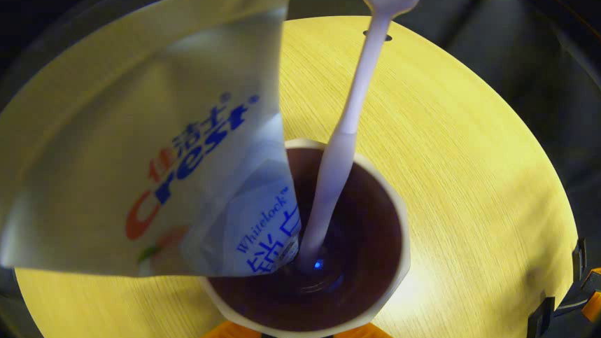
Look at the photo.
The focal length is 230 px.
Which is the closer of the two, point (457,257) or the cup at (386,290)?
The cup at (386,290)
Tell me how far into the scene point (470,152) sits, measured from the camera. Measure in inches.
7.9 in
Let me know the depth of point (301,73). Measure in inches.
10.6 in
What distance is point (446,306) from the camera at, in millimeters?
127 mm
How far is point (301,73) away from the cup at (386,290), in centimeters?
28.1 cm
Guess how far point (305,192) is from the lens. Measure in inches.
4.4 in
